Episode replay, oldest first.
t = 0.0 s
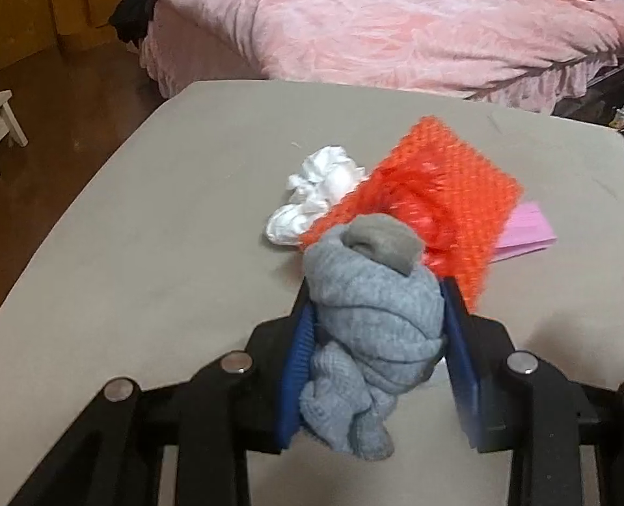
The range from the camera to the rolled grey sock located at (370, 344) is 99 millimeters.
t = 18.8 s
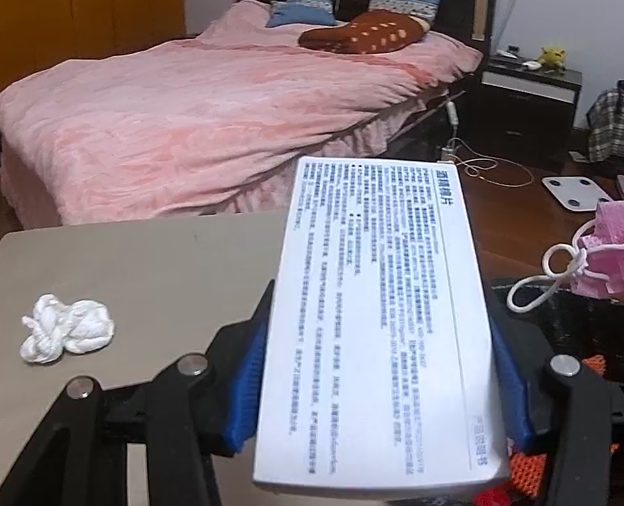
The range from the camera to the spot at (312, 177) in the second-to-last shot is 273 millimeters.
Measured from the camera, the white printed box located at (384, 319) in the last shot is 95 millimeters away.
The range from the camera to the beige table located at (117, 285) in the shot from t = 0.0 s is 272 millimeters.
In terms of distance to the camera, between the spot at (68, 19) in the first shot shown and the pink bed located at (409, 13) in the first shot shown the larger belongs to the spot at (68, 19) in the first shot shown.
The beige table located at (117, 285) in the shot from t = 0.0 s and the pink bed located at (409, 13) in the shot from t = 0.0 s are 680 millimeters apart.
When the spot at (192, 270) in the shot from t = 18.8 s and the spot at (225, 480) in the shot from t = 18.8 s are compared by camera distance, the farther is the spot at (192, 270) in the shot from t = 18.8 s.
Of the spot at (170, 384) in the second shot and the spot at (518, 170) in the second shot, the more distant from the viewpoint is the spot at (518, 170) in the second shot.
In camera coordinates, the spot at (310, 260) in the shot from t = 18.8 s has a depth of 107 millimeters.
